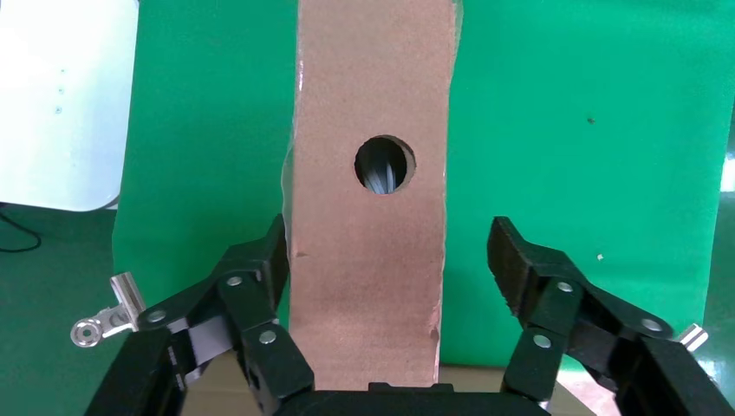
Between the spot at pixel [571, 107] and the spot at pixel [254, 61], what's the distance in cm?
31.3 centimetres
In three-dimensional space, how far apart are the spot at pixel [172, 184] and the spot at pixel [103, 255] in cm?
12.3 centimetres
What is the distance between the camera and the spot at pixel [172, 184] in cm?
36.4 centimetres
